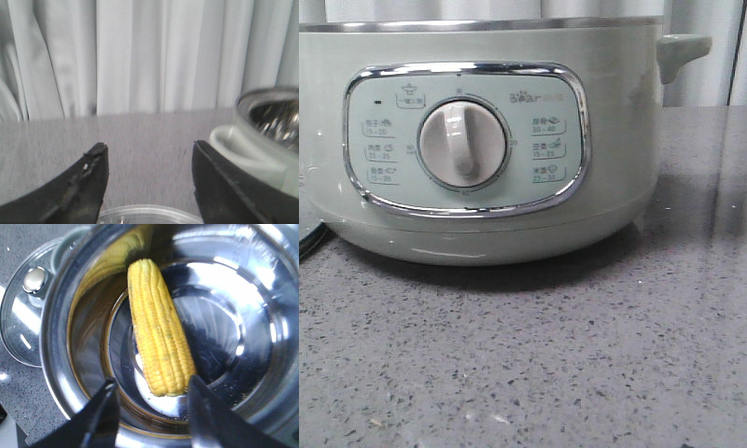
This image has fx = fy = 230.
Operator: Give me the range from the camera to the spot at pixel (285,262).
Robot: 0.187m or so.
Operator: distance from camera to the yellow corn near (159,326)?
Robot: About 0.217m.
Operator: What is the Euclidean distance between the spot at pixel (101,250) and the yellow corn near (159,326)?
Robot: My estimate is 0.100m.
